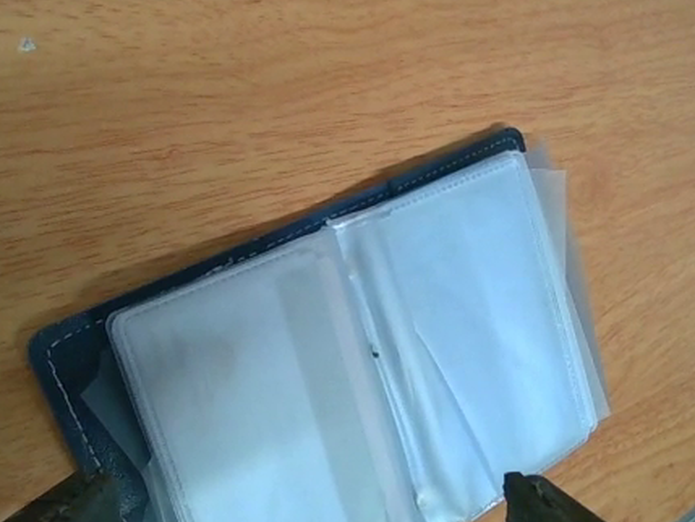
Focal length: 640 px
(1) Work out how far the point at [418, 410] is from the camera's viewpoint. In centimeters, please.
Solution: 17.3 cm
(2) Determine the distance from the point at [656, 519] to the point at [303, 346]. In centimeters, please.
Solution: 18.6 cm
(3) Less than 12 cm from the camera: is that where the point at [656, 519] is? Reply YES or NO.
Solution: NO
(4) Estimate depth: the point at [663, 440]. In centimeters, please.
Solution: 25.8 cm
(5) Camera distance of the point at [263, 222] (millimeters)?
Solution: 159 mm
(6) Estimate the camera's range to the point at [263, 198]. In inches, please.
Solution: 6.3 in
